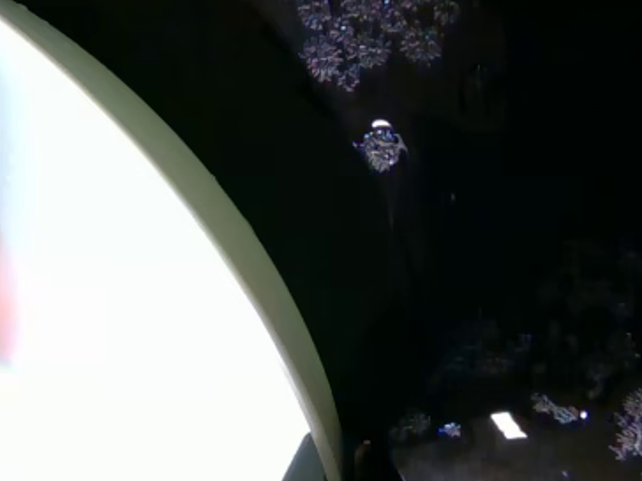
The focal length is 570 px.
Depth to the spot at (420, 404), please.
A. 3.7 inches
B. 1.8 inches
Answer: A
Distance of the spot at (401, 242) relative to the spot at (420, 404)?
A. 0.4 inches
B. 1.2 inches
C. 0.2 inches
D. 0.7 inches
Answer: B
Camera distance of the spot at (401, 242)?
A. 3.3 inches
B. 5.9 inches
C. 18.7 inches
D. 10.5 inches
Answer: A
What is the distance between the spot at (306, 217) and the spot at (156, 226), measured point to point?
A. 0.6 inches
B. 1.1 inches
Answer: B
Work out how far the spot at (306, 217) is from the camera's viewpoint.
A. 6.0 inches
B. 10.4 inches
C. 2.0 inches
D. 3.5 inches
Answer: D
